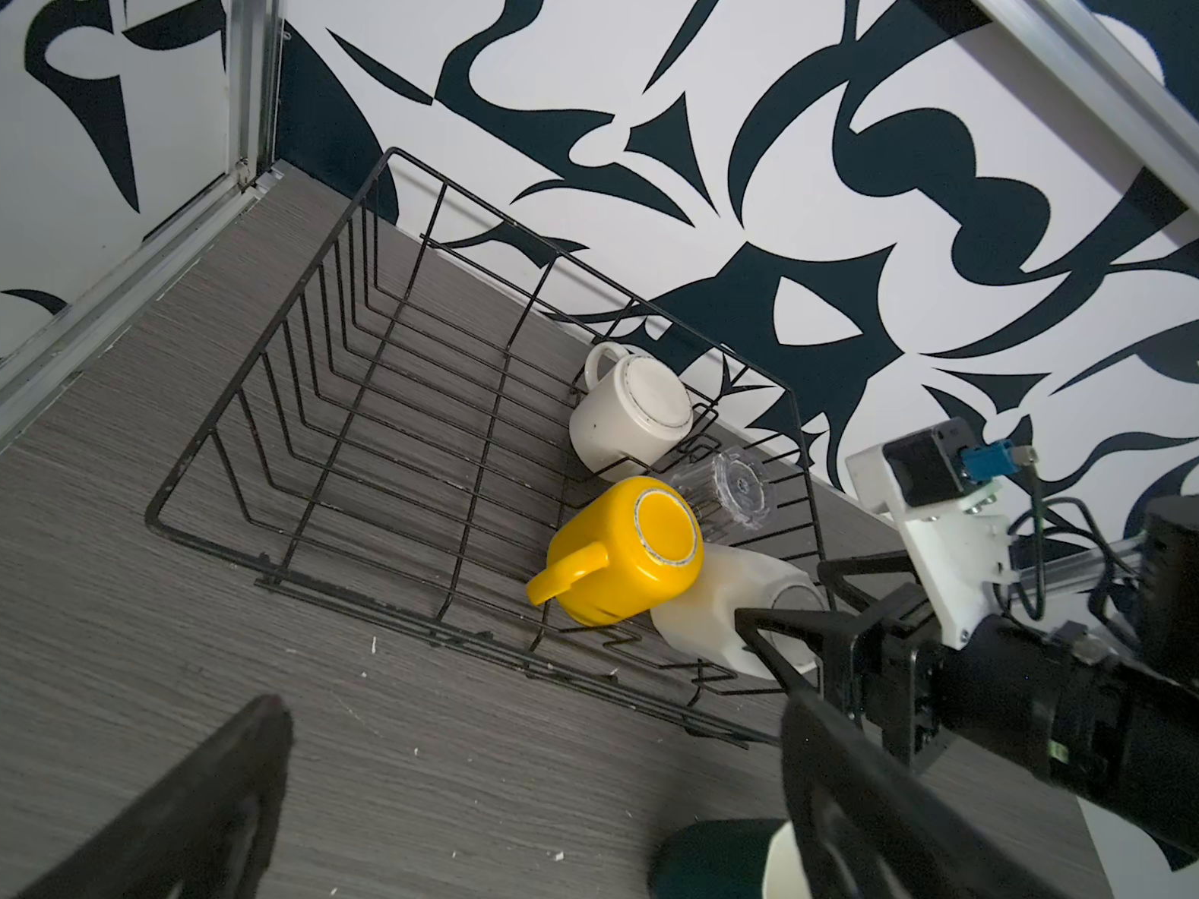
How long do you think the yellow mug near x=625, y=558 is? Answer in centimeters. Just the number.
11.4
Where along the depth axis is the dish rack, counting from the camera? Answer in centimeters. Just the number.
39.4
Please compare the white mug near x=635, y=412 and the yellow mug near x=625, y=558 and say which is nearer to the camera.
yellow mug
